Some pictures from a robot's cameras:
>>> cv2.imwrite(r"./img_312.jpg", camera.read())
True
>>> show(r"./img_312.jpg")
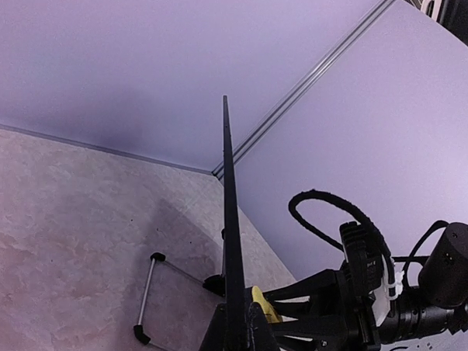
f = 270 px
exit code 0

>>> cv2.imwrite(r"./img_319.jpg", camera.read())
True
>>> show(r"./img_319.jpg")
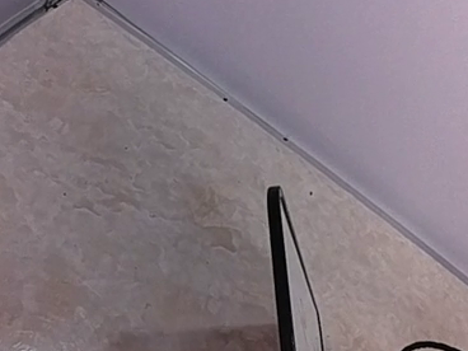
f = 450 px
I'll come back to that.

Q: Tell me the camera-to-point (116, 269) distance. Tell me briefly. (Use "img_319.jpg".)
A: 399 millimetres or so.
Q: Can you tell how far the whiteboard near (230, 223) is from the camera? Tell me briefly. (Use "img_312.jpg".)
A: I'd estimate 113 millimetres.
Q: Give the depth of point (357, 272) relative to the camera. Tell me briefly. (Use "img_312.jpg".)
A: 165 millimetres, roughly.
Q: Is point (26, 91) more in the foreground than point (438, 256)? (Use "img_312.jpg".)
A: nope
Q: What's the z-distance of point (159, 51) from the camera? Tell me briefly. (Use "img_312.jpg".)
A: Estimated at 458 millimetres.
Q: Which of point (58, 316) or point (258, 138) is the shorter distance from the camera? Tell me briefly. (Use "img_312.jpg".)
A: Point (58, 316), it seems.
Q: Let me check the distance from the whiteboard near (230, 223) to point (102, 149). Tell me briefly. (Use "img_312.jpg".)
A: Just about 505 millimetres.
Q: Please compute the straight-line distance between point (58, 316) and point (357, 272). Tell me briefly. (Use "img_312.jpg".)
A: Just about 275 millimetres.
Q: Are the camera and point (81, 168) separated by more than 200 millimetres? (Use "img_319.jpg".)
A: yep
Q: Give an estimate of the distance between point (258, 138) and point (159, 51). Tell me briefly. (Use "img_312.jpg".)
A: Roughly 520 millimetres.
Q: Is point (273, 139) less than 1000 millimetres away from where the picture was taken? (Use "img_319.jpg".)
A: yep
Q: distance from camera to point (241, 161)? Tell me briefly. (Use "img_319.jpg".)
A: The camera is 556 millimetres from point (241, 161).
